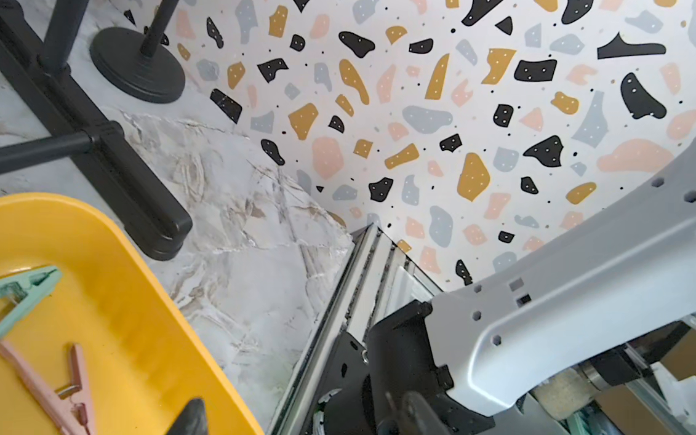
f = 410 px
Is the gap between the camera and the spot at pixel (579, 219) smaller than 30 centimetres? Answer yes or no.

no

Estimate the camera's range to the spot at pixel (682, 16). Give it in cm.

47.7 centimetres

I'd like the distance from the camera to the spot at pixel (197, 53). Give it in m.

0.602 metres

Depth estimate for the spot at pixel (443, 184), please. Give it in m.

0.617 metres

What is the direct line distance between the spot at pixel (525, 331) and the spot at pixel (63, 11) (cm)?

40.8 centimetres

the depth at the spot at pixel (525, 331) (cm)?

25.7 centimetres

